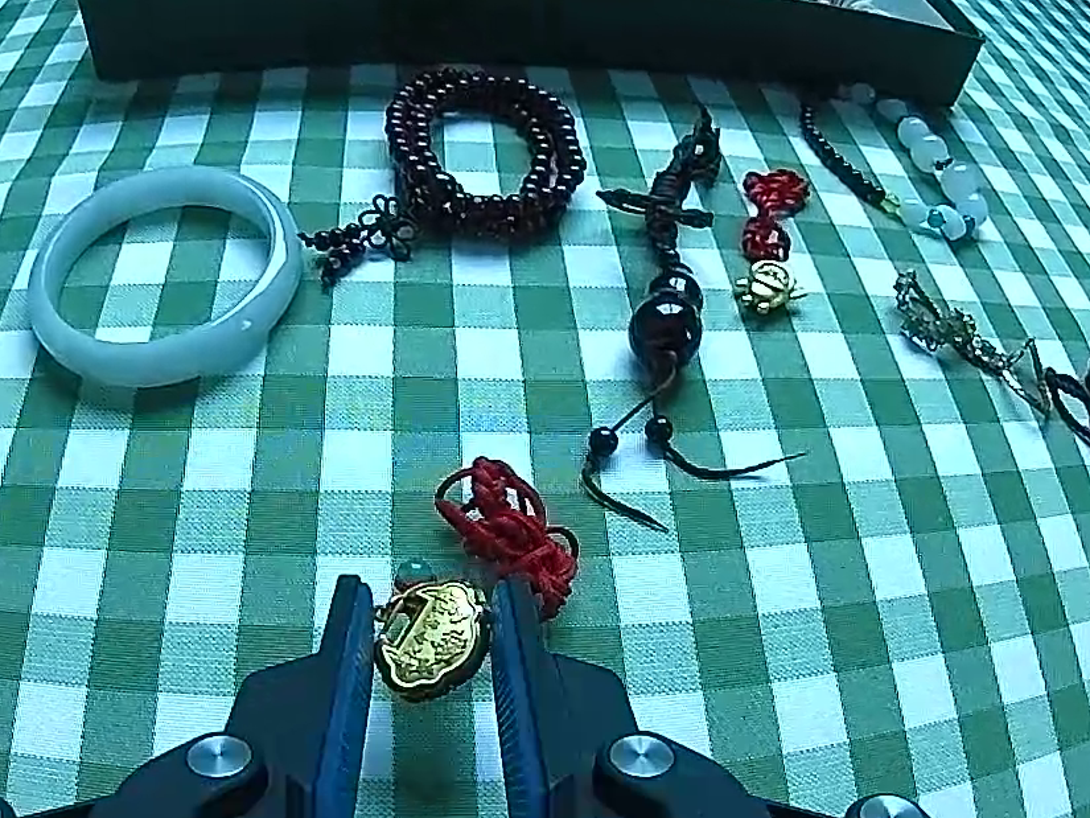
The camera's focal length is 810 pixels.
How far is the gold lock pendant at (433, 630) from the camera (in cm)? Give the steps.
Physical span ≈ 1.9 cm
Opposite edges: (433, 580), (433, 698)
Apparent span = 698 - 580 = 118 px
Depth = focal length × physical span / apparent span = 810 × 1.9 / 118 = 13.0 cm
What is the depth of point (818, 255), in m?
0.207
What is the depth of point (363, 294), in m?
0.192
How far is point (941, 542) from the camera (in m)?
0.157
